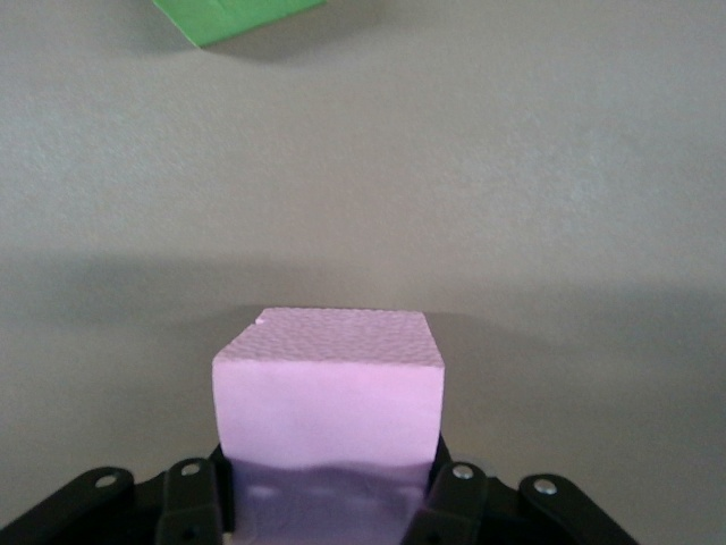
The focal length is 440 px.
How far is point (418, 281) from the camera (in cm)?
19.3
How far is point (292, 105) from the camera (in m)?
0.186
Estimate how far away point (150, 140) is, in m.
0.188
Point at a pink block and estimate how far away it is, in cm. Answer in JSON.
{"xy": [329, 394], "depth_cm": 11.6}
